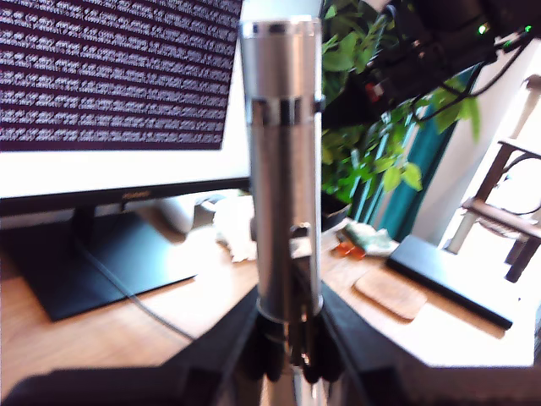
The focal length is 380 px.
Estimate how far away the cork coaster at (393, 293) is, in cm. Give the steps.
True span ~ 10.0 cm
Edges: (364, 275), (419, 310)
Span in the image = sqrt((419 - 364)**2 + (310 - 275)**2) = 65 px
Distance from the camera = focal length * true span / span in the image = 380 * 10.0 / 65 = 58.5 cm
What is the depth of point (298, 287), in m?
0.091
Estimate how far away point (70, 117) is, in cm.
35.0
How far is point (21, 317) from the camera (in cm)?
38.0
